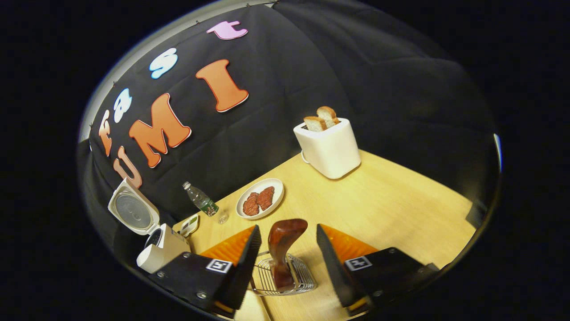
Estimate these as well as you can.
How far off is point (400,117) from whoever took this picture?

approximately 44.0 cm

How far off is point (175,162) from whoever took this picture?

approximately 55.8 cm

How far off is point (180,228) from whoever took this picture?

approximately 55.0 cm

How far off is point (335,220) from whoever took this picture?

approximately 27.0 cm

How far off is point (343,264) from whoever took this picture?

approximately 6.4 cm

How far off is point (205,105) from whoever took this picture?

approximately 51.5 cm

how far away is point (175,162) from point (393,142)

approximately 108.6 cm

